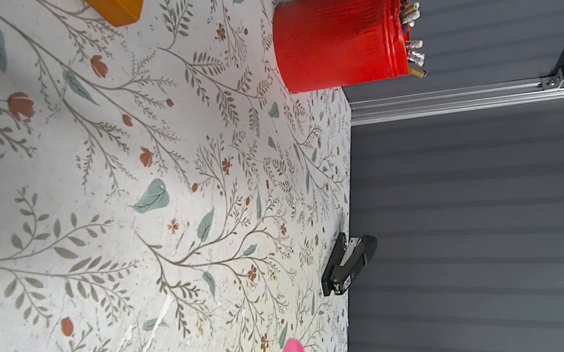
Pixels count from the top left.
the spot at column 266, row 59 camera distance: 17.2 inches
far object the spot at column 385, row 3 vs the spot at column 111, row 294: the spot at column 385, row 3
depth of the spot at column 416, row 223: 30.9 inches
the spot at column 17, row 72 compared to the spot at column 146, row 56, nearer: the spot at column 17, row 72
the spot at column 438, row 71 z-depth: 30.1 inches
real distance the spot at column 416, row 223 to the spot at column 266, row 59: 20.6 inches
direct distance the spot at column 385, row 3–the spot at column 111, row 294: 14.6 inches
